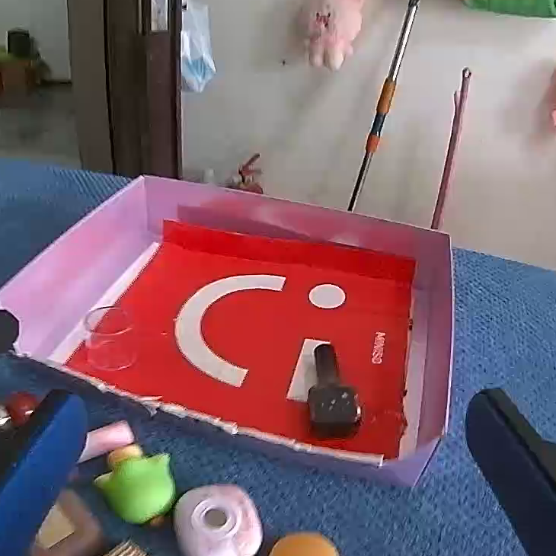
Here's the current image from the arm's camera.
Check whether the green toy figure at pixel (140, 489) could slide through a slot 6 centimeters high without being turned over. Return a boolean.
True
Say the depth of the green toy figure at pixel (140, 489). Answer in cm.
23.3
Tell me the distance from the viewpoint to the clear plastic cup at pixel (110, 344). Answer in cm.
36.2
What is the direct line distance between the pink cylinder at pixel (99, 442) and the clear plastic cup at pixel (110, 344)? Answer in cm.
10.4
